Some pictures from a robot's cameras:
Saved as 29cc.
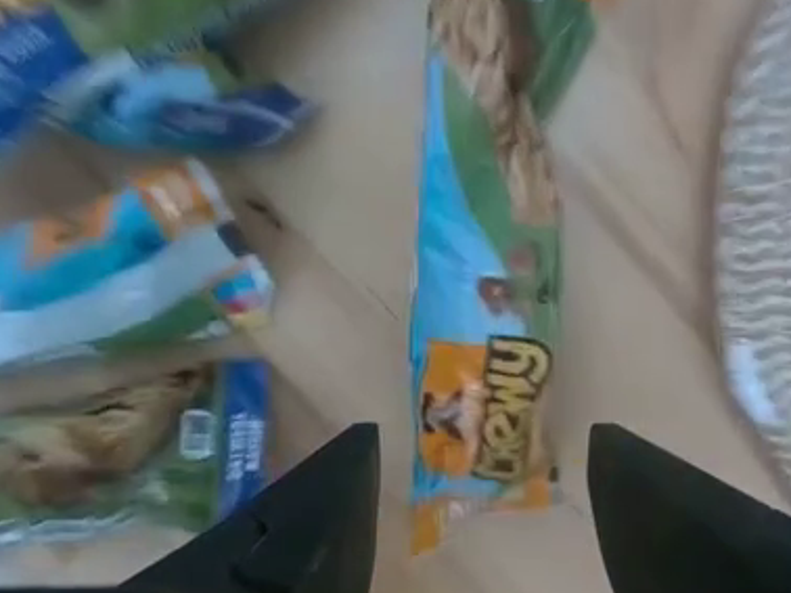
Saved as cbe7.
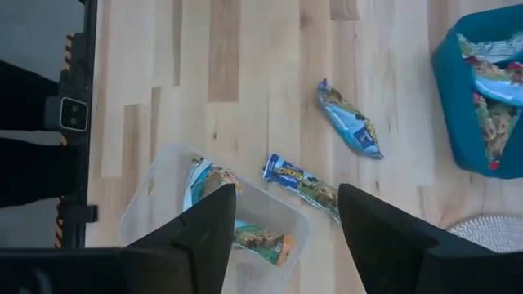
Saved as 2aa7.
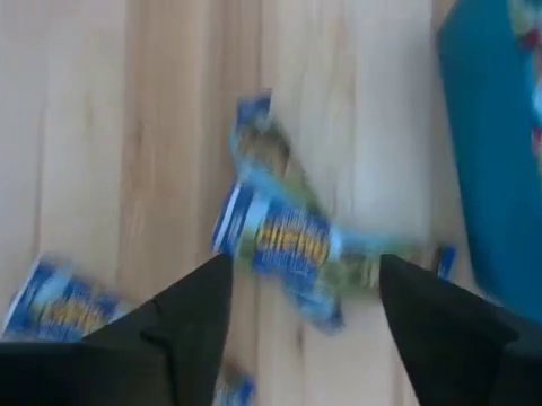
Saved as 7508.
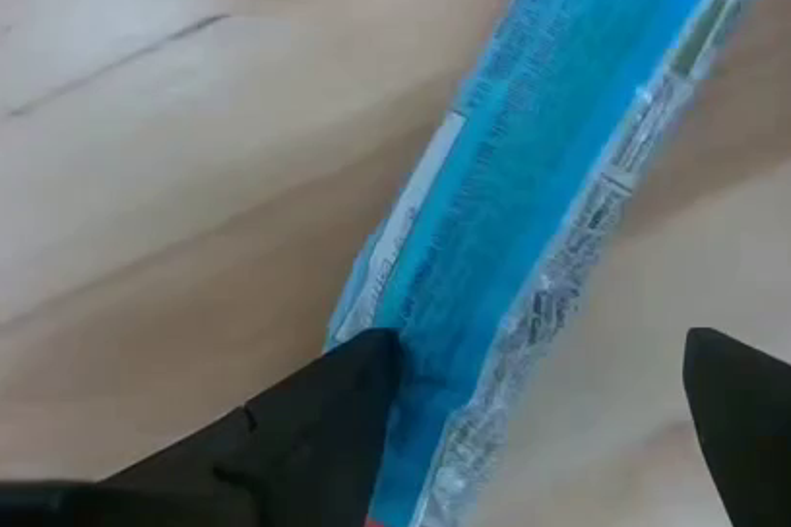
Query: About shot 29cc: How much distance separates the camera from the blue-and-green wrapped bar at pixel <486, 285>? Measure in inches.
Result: ~5.1 inches
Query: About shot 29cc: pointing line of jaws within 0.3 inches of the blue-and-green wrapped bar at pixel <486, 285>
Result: no
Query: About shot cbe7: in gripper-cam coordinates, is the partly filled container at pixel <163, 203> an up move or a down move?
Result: down
